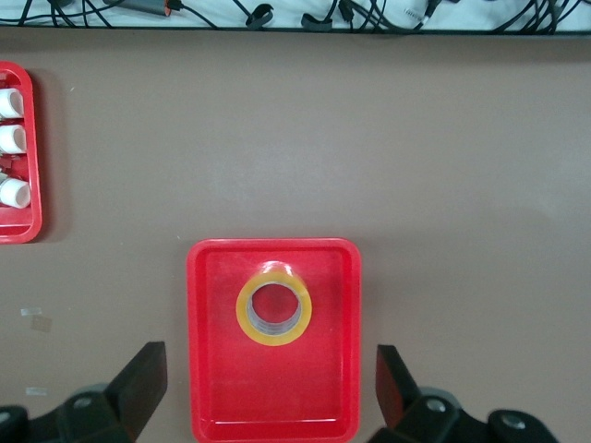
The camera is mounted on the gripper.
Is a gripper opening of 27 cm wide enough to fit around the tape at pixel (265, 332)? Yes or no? Yes.
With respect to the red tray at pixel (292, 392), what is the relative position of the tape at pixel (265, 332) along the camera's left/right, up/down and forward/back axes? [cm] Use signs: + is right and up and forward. -3.9, +11.6, -5.3
